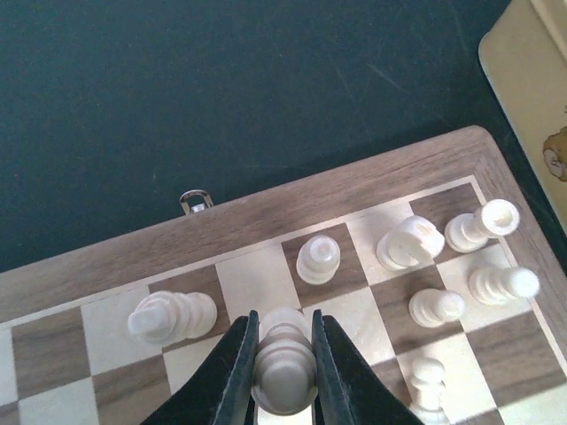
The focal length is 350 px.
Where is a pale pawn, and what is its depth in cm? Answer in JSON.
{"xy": [494, 287], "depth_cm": 13.2}
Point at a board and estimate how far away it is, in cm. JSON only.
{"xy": [73, 367], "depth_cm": 14.4}
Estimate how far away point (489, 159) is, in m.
0.162
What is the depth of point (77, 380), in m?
0.143
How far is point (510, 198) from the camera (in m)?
0.157
